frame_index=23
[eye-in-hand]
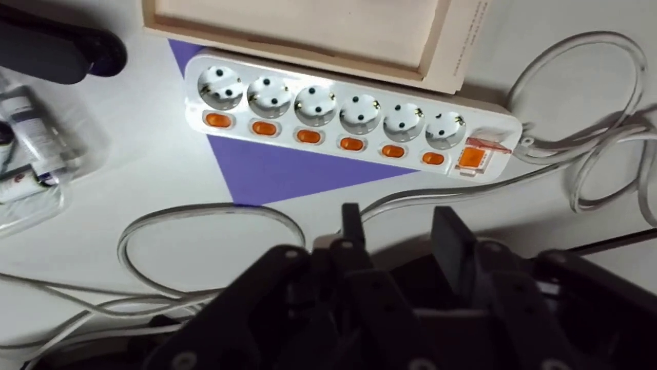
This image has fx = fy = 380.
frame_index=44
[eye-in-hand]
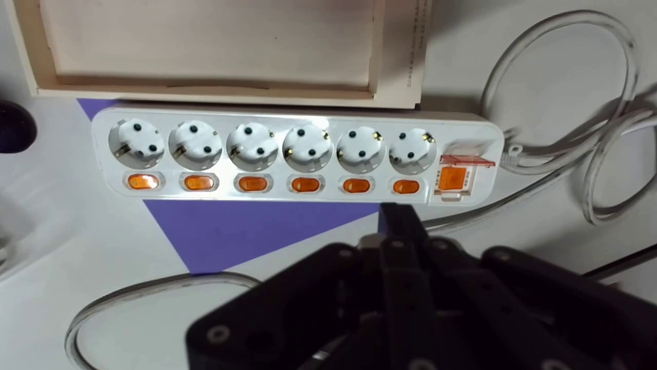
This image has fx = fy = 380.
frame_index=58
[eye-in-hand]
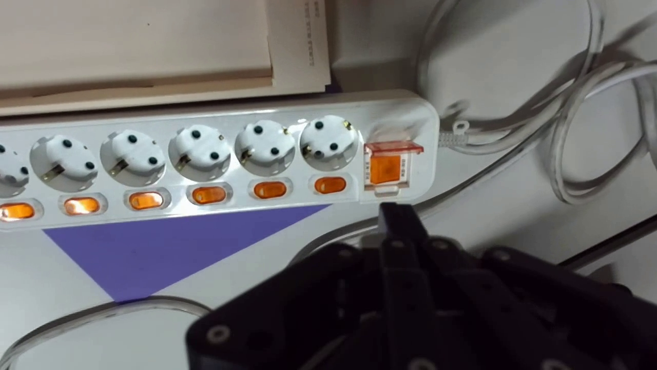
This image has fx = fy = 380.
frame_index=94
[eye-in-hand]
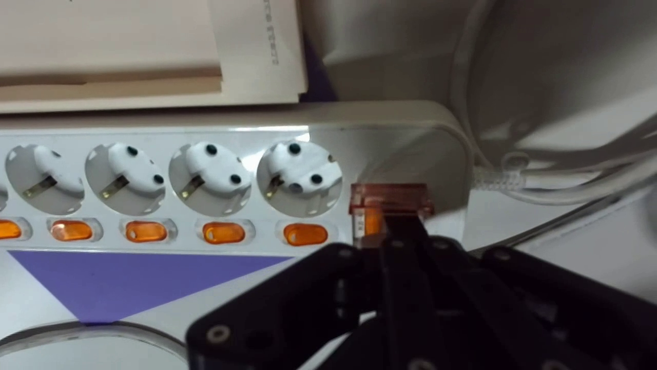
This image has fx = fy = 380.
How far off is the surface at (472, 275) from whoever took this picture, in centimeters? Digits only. 10.2
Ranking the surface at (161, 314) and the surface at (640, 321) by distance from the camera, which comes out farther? surface at (161, 314)
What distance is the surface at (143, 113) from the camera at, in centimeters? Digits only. 18.0
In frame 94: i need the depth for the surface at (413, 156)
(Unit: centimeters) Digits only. 16.0
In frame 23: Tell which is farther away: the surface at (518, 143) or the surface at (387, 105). surface at (518, 143)
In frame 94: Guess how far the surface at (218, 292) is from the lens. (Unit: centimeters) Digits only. 26.6
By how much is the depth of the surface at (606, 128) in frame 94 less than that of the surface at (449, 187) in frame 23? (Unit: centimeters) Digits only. 25.3
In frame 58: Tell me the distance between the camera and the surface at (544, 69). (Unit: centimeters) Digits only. 28.9
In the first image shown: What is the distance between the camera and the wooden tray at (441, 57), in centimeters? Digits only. 33.5
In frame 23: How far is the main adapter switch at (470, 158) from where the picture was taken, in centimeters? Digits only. 37.9
